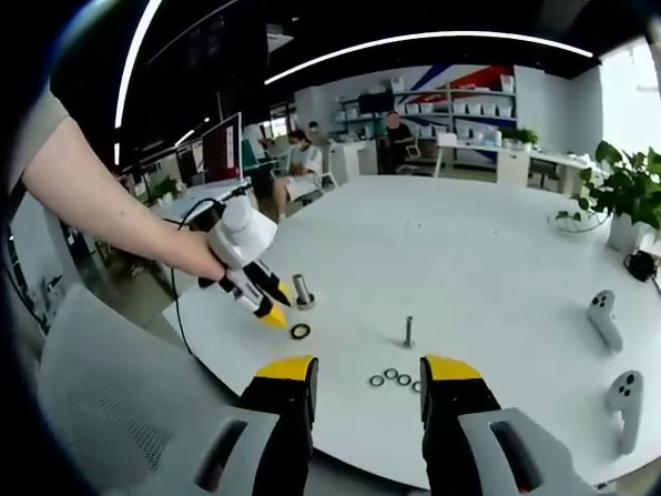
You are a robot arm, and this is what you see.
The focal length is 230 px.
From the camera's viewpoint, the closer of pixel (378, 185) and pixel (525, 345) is pixel (525, 345).
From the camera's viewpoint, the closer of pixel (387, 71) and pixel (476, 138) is pixel (476, 138).
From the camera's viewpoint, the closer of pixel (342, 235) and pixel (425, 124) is pixel (342, 235).
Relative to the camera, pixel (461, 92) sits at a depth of 3.81 meters.
